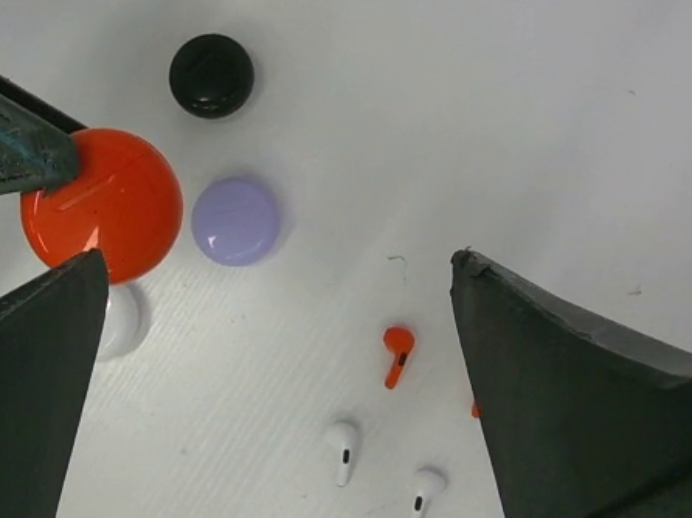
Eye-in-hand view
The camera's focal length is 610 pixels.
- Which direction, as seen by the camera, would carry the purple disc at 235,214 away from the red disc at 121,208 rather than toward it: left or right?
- right
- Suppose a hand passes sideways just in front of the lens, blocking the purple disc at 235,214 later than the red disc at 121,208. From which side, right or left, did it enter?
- left
